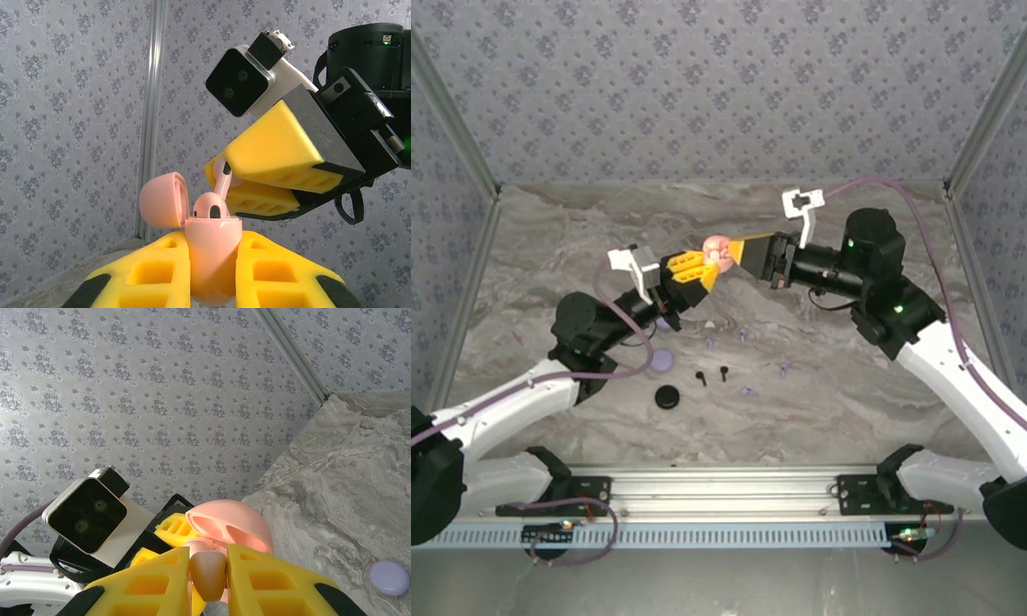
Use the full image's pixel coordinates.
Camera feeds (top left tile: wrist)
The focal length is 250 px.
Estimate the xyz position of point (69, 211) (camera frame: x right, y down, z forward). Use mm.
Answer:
(-361, 147, 646)

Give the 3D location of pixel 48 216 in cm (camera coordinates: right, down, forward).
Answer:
(-38.3, 14.9, 59.8)

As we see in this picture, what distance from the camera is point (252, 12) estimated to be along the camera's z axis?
28.07 inches

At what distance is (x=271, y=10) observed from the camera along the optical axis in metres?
0.692

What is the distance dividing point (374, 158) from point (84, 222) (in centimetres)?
72.9

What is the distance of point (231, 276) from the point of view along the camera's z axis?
0.082 m

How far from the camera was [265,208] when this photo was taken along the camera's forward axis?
14.6 centimetres

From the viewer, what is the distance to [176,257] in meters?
0.073

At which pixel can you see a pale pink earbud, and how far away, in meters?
(223, 183), 0.107 meters

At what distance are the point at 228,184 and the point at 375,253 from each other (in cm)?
69.3

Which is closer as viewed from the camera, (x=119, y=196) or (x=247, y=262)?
(x=247, y=262)

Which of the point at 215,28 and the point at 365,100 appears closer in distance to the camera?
the point at 365,100

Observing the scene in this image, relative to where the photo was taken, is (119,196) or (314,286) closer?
(314,286)

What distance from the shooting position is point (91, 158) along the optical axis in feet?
2.258

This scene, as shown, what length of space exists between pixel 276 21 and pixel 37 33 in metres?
0.581

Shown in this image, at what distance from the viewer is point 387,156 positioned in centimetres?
13.3

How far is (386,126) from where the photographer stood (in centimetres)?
14.2

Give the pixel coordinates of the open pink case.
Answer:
[212,244]

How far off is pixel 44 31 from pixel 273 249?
65.9cm
